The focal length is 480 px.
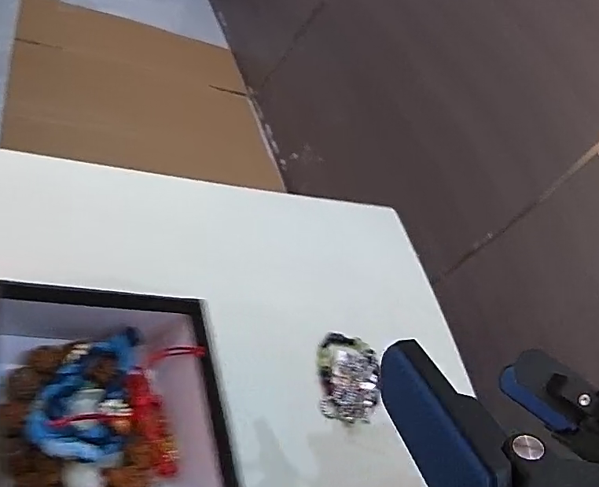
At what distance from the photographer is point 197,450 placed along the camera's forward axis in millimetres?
216

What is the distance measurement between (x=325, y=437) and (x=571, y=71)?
0.710m

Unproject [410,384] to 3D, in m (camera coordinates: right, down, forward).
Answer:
(0.026, 0.031, 0.102)

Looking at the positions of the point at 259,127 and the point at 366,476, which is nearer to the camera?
the point at 366,476

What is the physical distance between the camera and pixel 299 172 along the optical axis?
119.0cm

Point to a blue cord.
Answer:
(64, 387)

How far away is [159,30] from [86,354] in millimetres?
1337

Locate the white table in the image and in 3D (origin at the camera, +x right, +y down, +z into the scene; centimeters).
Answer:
[182,226], at (-8.2, -1.2, 33.5)

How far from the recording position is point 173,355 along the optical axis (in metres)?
0.238

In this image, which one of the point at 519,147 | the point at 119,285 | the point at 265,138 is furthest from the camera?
the point at 265,138

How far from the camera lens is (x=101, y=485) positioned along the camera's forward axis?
0.600 ft

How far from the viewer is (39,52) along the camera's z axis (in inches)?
37.51

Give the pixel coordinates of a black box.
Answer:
(218,415)

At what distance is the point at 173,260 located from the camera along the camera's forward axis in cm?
31.4

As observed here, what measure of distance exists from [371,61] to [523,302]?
609 mm

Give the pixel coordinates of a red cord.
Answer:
(151, 407)

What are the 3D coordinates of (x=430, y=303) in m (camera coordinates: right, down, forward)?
(0.134, 0.061, 0.477)

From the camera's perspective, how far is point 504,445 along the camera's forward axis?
79 millimetres

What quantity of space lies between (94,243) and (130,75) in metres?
0.973

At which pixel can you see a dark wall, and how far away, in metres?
[497,13], 0.791 metres

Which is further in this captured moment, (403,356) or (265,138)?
(265,138)

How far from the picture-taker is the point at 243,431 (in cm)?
27.8
